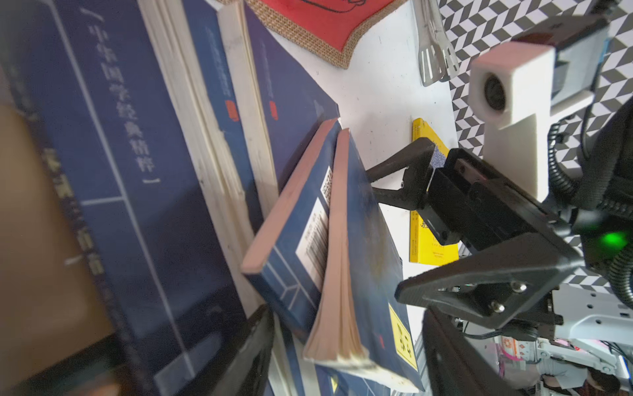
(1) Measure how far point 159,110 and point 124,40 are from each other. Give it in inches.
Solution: It comes to 0.9 in.
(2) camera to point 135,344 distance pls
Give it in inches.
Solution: 2.6 in or so.
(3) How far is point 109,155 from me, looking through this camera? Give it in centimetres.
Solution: I'd estimate 6.7 cm.
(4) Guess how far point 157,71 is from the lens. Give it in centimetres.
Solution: About 8.1 cm.
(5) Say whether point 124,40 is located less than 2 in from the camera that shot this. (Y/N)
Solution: N
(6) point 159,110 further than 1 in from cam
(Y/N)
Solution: Y
